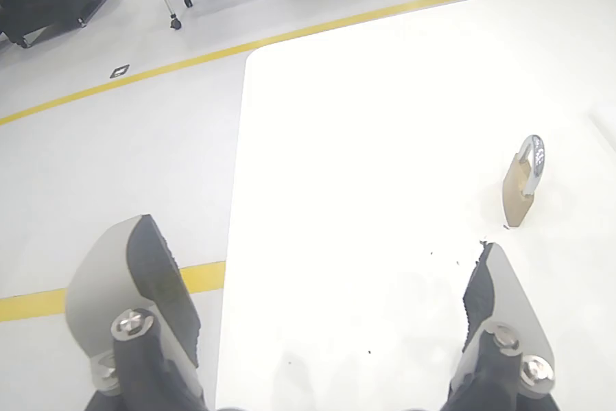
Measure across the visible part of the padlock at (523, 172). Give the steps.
Physical size ≈ 6.8 cm
Opposite edges: (506, 225), (536, 135)
Apparent size = √((536 - 506)² + (225 - 135)²) = 95 px
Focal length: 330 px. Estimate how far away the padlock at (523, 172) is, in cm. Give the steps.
Depth = focal length × physical size / apparent size = 330 × 6.8 / 95 = 23.6 cm
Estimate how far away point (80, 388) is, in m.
0.96
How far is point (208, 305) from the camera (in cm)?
100.7
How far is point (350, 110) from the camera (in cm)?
35.4
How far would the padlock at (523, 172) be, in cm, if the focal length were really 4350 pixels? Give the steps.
Depth = focal length × physical size / apparent size = 4350 × 6.8 / 95 = 311.4 cm
